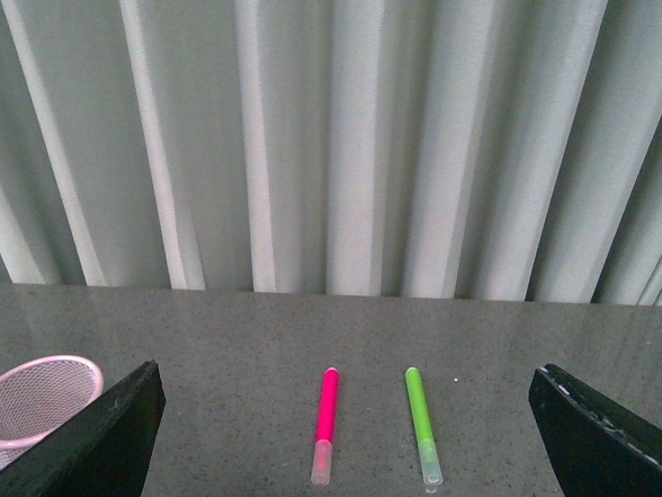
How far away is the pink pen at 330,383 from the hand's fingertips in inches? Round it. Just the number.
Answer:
15
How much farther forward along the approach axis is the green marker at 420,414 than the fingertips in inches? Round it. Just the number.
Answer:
9
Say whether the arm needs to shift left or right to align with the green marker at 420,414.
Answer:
right
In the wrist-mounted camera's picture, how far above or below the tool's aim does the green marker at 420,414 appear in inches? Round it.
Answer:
down by 10
